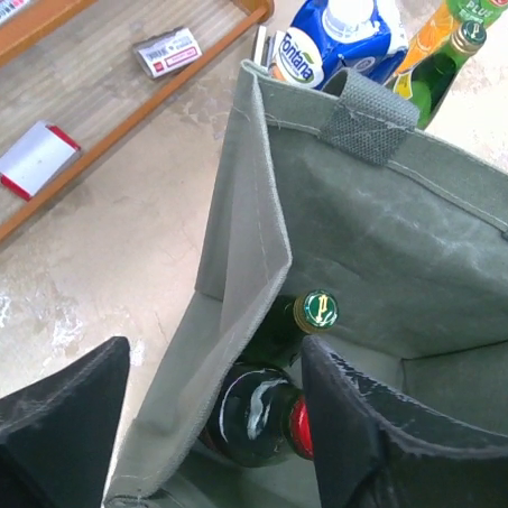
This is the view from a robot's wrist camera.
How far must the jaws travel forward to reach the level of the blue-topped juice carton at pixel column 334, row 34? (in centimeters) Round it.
Approximately 23 centimeters
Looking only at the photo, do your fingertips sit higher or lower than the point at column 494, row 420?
Higher
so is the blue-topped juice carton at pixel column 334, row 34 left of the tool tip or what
No
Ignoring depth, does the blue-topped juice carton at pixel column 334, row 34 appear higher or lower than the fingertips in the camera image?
Higher
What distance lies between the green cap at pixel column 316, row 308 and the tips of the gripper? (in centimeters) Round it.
Approximately 14 centimeters
